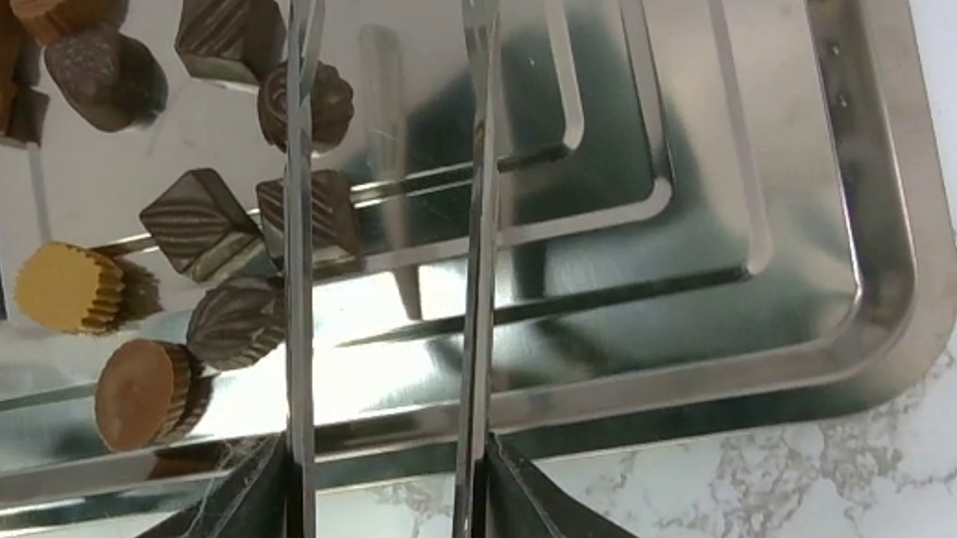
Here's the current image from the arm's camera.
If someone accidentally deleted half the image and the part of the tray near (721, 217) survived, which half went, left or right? left
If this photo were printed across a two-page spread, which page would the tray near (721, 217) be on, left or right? right
